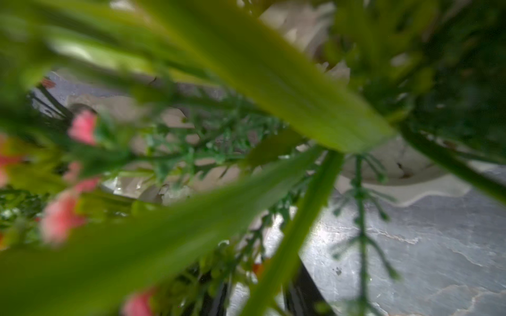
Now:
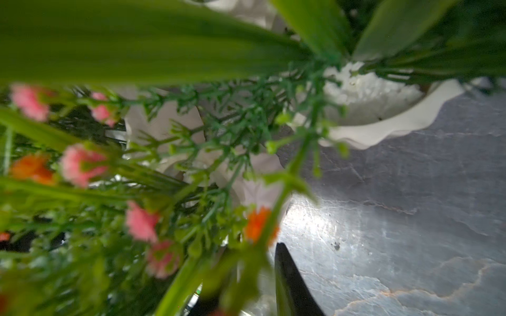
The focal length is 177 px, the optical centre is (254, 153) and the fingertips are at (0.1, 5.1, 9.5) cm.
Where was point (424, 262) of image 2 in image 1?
[422, 289]
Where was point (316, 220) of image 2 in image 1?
[318, 246]
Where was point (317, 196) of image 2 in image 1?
[320, 221]
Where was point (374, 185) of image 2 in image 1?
[378, 213]
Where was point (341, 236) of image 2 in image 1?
[343, 262]
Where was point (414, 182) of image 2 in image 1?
[417, 212]
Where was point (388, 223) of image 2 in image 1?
[389, 251]
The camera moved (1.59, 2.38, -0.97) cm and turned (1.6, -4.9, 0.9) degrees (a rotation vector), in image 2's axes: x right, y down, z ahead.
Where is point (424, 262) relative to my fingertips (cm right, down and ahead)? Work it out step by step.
Same point in image 1: (422, 289)
Lens distortion: small
With the camera's turn undone = (422, 289) rotated by (-1.6, 4.9, -0.9) degrees = (461, 307)
Shift in y = 307 - 262 = 45 px
Pixels from centre = 307 - 153 = 154 px
Depth = (focal length * move down - pixels from centre * move ahead) / shift = (177 * 2.38 - 154 * (-0.97)) / 45 = (421.26 - (-149.38)) / 45 = 570.64 / 45 = 12.7 cm
Right of the camera ≈ 12.2 cm
Down from the camera ≈ 7.3 cm
From the fingertips = (right, down, depth) - fingertips = (12.2, 7.3, 12.7) - (0.1, 5.1, 9.5) = (12.1, 2.2, 3.2) cm
Between the fingers? no
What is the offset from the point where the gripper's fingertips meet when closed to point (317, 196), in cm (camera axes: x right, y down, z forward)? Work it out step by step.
Same point in image 1: (320, 221)
Lens distortion: small
With the camera's turn undone = (320, 221) rotated by (-1.6, 4.9, -0.9) degrees = (340, 228)
Shift in y = 228 - 196 = 32 px
Pixels from centre = 228 - 153 = 75 px
Depth = (focal length * move down - pixels from centre * move ahead) / shift = (177 * 2.38 - 75 * (-0.97)) / 32 = (421.26 - (-72.75)) / 32 = 494.01 / 32 = 15.4 cm
Right of the camera ≈ 5.5 cm
Down from the camera ≈ 3.4 cm
From the fingertips = (right, down, depth) - fingertips = (5.5, 3.4, 15.4) - (0.1, 5.1, 9.5) = (5.4, -1.7, 5.9) cm
Between the fingers? no
